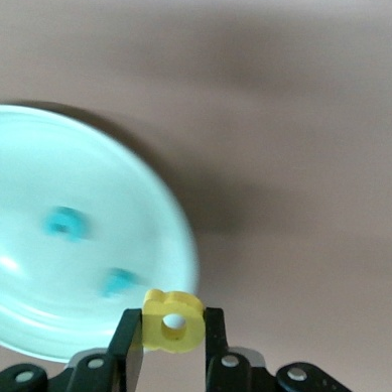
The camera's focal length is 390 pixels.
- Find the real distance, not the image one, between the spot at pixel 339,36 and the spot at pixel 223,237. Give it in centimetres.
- 13.5 centimetres
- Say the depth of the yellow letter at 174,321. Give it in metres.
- 0.150 metres
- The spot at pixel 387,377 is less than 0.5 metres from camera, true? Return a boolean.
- true
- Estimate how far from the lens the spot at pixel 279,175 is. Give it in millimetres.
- 230 millimetres
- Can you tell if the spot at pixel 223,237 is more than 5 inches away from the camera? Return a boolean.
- true
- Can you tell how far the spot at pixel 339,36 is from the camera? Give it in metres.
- 0.190 metres
